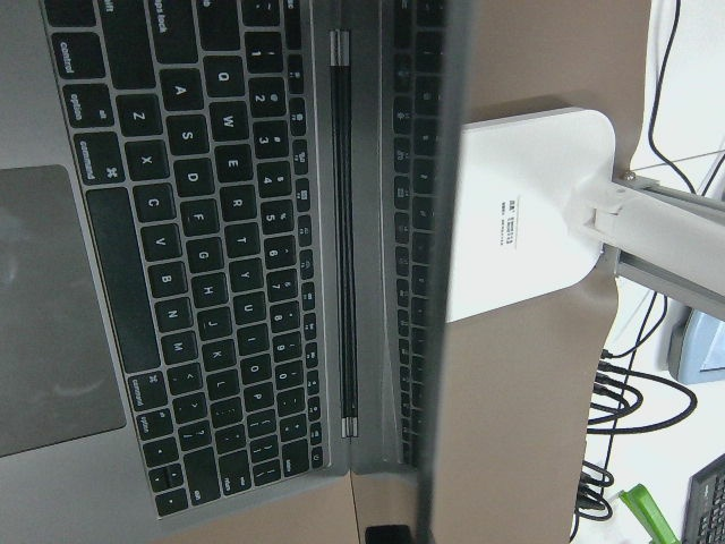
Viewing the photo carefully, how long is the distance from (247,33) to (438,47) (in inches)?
3.94

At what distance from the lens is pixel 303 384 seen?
0.32m

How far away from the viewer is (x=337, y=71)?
0.845 ft

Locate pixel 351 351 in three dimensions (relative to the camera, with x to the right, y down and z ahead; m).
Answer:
(-0.007, 0.048, 0.323)

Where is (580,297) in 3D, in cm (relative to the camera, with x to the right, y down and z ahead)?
(16.5, 1.8, 39.9)

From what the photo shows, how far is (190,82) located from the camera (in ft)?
0.76

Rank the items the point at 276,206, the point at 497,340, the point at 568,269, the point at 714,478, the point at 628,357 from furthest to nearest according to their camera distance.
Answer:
the point at 714,478
the point at 628,357
the point at 497,340
the point at 568,269
the point at 276,206

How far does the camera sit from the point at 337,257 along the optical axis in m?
0.30

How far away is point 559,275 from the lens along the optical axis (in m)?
0.36

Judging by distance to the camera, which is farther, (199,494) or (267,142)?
(199,494)

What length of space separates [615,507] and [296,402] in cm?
67.0

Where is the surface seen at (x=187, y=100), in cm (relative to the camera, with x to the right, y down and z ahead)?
(-7.8, -7.7, 23.4)

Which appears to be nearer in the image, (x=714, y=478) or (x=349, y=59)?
(x=349, y=59)

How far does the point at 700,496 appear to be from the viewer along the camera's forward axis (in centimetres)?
86.9

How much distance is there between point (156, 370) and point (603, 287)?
320 mm

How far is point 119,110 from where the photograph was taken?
224 millimetres

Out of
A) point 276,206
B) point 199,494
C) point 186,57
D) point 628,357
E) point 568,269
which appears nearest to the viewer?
point 186,57

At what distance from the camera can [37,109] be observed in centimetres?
21.2

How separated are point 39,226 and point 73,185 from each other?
2.3cm

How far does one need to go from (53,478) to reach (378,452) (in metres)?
0.20

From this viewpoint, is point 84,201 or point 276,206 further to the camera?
point 276,206

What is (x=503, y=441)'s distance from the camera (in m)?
0.43

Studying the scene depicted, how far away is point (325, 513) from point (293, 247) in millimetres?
206
